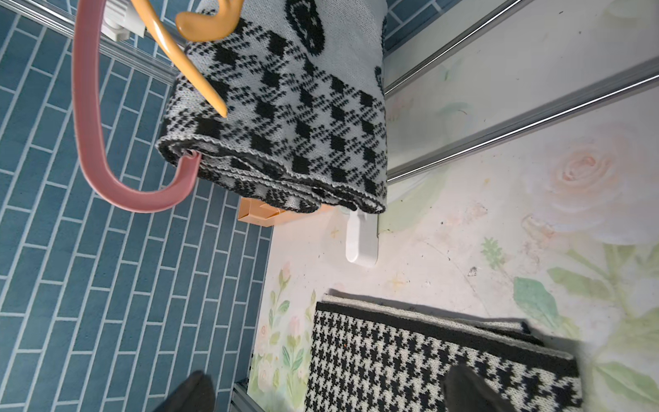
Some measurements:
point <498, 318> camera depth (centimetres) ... 30.1
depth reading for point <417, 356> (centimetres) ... 33.6
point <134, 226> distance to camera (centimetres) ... 65.7
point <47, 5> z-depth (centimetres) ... 59.3
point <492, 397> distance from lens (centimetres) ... 7.2
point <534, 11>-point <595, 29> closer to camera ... point <595, 29>
